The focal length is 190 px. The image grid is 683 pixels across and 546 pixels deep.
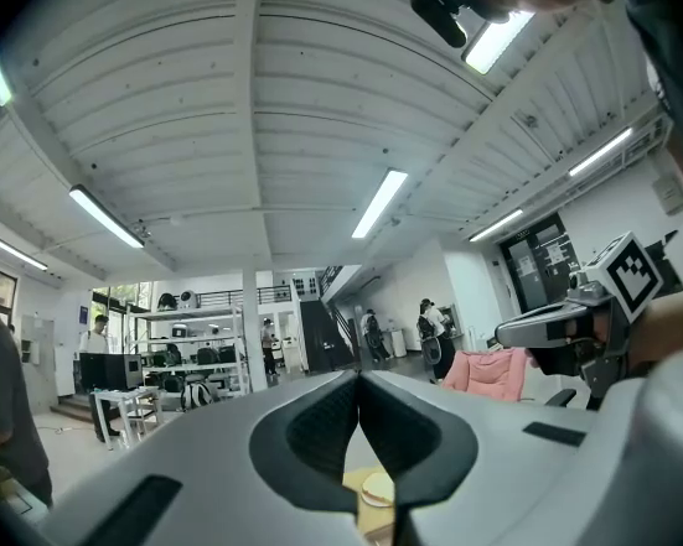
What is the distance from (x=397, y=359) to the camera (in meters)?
4.214

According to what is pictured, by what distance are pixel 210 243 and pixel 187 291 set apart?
93.3 centimetres

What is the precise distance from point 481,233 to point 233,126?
13.331 feet

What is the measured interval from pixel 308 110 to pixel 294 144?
13.92 inches

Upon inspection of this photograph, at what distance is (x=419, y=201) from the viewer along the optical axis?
2412mm

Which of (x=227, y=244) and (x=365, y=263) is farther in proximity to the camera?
(x=365, y=263)

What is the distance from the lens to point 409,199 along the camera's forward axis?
255.5 cm

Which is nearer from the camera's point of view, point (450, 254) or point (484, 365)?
point (484, 365)

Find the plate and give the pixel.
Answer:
(377, 485)

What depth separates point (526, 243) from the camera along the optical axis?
360.0 centimetres

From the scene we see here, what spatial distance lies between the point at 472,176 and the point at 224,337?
433.1cm

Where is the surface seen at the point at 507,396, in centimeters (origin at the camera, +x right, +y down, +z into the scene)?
(100.7, 76.3, 76.6)

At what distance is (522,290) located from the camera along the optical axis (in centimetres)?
373.5

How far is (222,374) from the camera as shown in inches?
97.29

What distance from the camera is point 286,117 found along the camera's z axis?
4.188ft

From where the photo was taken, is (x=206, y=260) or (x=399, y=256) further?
(x=399, y=256)

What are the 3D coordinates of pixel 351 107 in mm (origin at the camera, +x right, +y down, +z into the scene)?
(60, -1379, 1265)

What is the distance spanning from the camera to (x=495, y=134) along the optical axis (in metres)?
1.445
